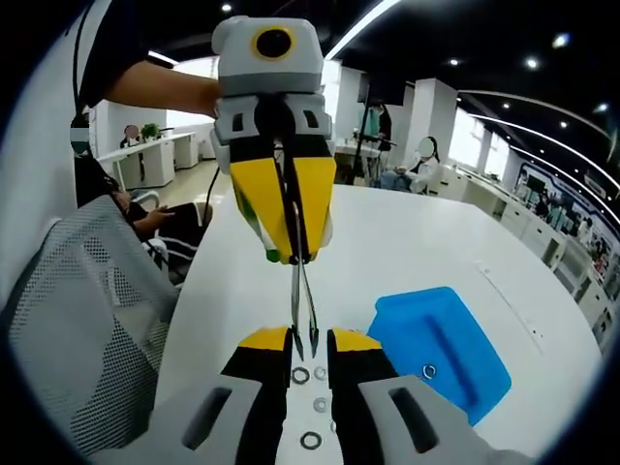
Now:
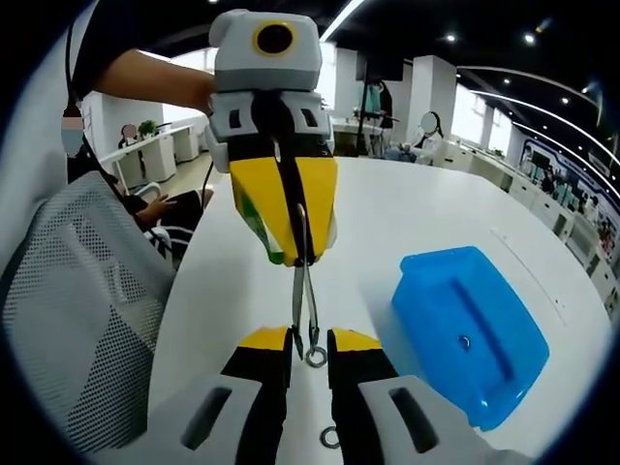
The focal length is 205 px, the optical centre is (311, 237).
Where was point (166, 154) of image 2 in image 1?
[166, 159]
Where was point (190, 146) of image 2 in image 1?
[190, 154]
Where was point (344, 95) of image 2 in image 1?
[345, 116]
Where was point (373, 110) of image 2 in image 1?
[372, 134]
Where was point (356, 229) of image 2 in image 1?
[343, 263]
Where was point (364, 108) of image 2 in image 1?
[363, 130]
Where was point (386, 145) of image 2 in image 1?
[382, 168]
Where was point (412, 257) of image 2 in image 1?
[386, 297]
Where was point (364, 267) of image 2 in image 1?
[347, 301]
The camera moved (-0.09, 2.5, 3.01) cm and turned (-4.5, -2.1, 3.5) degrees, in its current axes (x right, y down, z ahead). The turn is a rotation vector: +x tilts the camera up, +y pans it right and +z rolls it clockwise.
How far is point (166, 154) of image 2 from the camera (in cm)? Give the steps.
Same point in image 1: (166, 159)
Lens distortion: too large to triangulate
Estimated depth ≈ 240.3 cm
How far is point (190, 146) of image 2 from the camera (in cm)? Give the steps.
Same point in image 1: (190, 154)
Lens distortion: too large to triangulate
Estimated depth ≈ 311.9 cm
